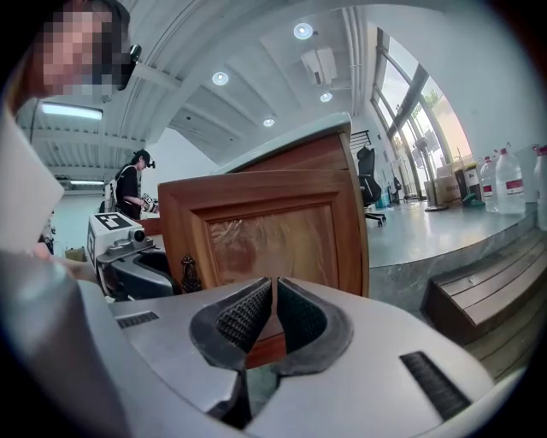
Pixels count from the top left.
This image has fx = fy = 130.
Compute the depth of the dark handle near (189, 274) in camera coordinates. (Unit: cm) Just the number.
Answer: 12.5
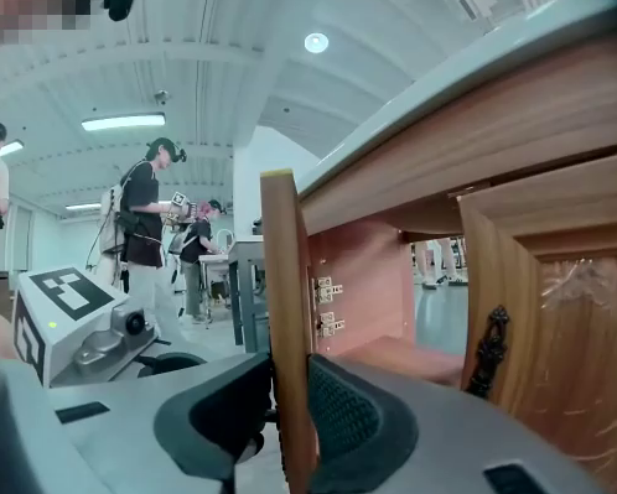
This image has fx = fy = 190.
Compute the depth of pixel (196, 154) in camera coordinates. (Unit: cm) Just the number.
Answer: 298.6
